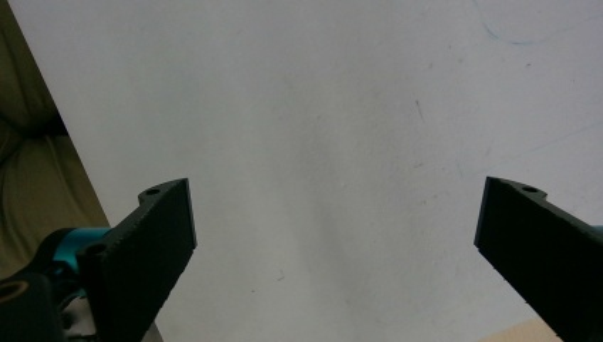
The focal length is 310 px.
Q: Camera-to-spot at pixel [120, 13] range? I need it in m.
A: 0.21
Q: Tell me the distance from the viewpoint to the spot at pixel [387, 304]. I need it in m.
A: 0.23
Q: How far is the spot at pixel [307, 111] from me, looking through this camera? I need it in m.
A: 0.21
Q: Of the spot at pixel [518, 136] and the spot at pixel [24, 136], which sits deeper in the scene?
A: spot at pixel [24, 136]
Q: Let me know the depth of the spot at pixel [421, 76]. I need it in m.
A: 0.22
